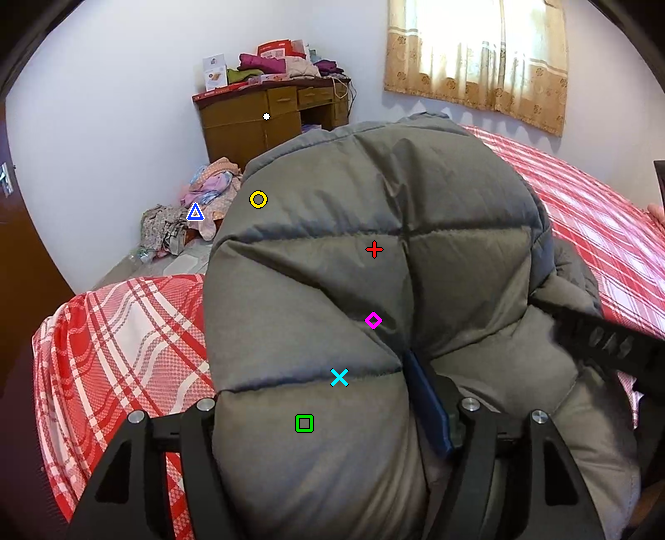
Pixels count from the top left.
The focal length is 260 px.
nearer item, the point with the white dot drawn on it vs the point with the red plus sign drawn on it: The point with the red plus sign drawn on it.
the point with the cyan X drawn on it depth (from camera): 7.8 centimetres.
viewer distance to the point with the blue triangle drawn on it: 122.5 centimetres.
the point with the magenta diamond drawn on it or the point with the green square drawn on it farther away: The point with the magenta diamond drawn on it.
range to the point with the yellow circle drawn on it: 10.0 centimetres.
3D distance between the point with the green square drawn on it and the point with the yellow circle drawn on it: 8.7 centimetres.
